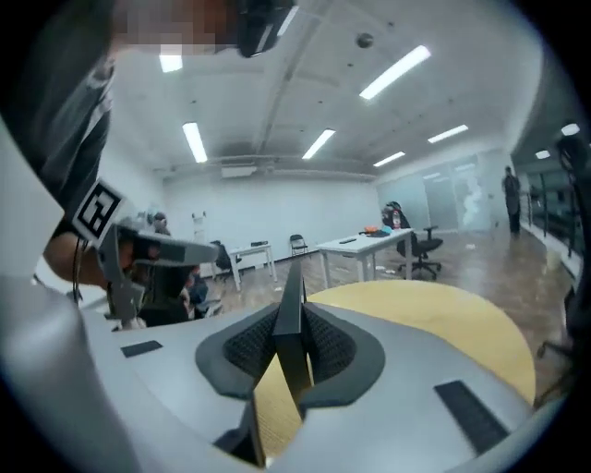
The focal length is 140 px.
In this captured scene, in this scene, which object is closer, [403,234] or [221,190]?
[403,234]

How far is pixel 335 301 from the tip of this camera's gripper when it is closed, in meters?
0.39

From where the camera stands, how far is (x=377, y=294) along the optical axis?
0.41 metres

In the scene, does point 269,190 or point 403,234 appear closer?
point 403,234

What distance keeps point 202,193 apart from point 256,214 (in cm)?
178.2

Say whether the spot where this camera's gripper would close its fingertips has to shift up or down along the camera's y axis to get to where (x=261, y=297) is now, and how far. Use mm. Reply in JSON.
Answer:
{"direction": "down", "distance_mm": 986}

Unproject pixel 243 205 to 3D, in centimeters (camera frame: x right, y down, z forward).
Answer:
(-157.0, -87.5, 414.8)

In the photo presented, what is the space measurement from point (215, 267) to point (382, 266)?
4.26 meters

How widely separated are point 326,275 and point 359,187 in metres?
5.63

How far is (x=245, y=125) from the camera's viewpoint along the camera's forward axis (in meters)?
2.62

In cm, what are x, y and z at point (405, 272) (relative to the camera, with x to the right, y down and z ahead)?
(175.5, 60.2, 181.3)

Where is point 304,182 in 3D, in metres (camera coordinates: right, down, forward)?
(0.370, -1.855, 4.870)

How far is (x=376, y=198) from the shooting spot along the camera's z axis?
6.03 meters

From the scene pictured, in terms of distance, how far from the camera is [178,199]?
3.43 metres

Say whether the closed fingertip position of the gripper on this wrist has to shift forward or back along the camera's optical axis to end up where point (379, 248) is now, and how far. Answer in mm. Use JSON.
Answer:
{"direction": "forward", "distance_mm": 883}

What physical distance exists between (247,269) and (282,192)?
107.39 inches

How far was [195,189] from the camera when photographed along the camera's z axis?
361.6cm

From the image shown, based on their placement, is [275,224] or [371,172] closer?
[275,224]

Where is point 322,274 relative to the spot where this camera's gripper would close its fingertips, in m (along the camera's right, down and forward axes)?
(0.577, 0.764, 2.579)

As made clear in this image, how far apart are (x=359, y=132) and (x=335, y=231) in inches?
139.91

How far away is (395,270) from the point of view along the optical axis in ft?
6.57

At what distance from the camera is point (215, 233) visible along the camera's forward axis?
3.82 m

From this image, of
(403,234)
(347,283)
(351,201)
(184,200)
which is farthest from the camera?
(351,201)

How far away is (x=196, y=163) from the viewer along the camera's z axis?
9.994 ft

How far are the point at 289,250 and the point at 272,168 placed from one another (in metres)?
2.64

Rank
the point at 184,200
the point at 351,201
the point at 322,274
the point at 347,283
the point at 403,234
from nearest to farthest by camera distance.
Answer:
the point at 403,234 → the point at 347,283 → the point at 322,274 → the point at 184,200 → the point at 351,201

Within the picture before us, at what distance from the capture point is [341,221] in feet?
17.38
